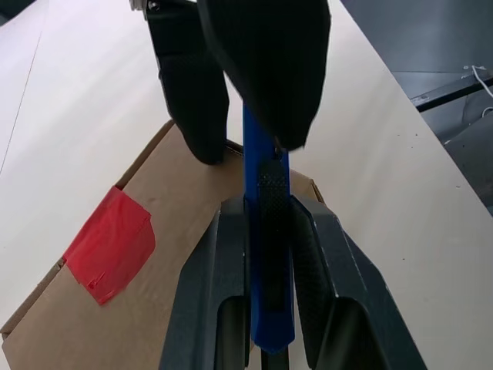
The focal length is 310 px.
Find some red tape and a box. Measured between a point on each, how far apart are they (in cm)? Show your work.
Red tape: pixel (113, 244), depth ≈ 13.2 cm
Box: pixel (60, 329), depth ≈ 12.3 cm
Gap across the image ≈ 3.8 cm
Depth gap = 13.2 - 12.3 = 0.9 cm
Total distance = √(gap across the image² + depth gap²) = √(3.8² + 0.9²) = 3.9 cm
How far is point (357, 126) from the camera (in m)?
0.227
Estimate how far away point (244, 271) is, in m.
0.062
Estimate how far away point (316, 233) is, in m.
0.070
